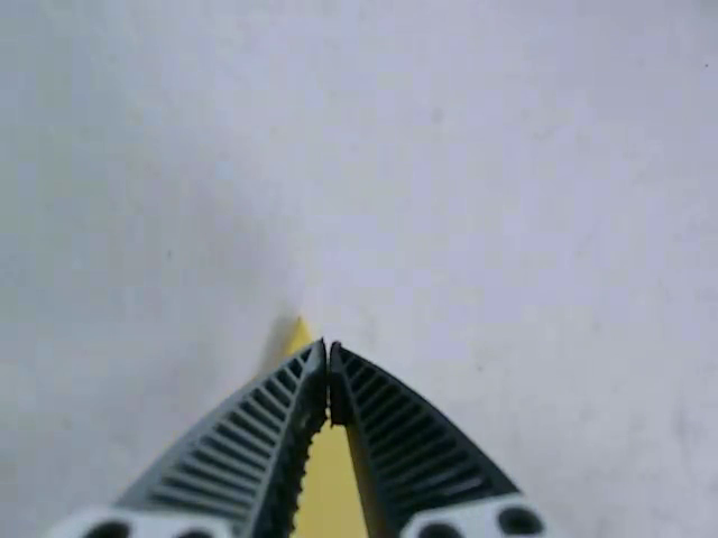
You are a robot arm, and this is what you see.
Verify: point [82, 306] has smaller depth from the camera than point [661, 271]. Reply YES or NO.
YES.
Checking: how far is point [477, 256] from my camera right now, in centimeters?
16.6cm.
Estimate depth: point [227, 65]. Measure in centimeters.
16.1cm.
